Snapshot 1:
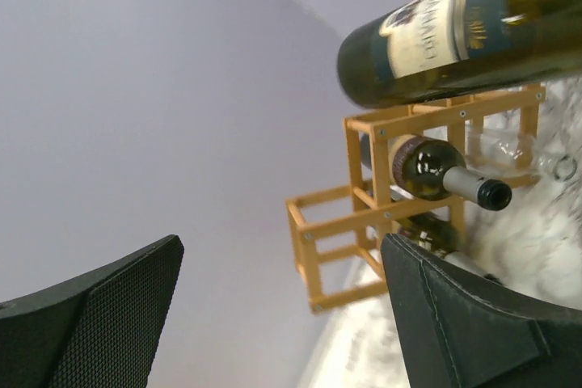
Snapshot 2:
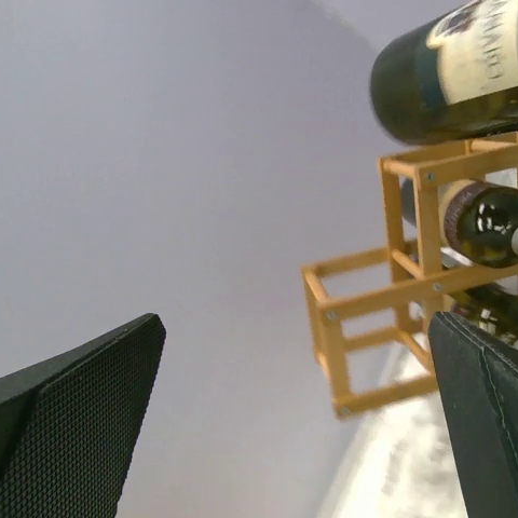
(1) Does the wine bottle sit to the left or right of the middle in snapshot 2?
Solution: Right
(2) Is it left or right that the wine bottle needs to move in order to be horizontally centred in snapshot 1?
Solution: Left
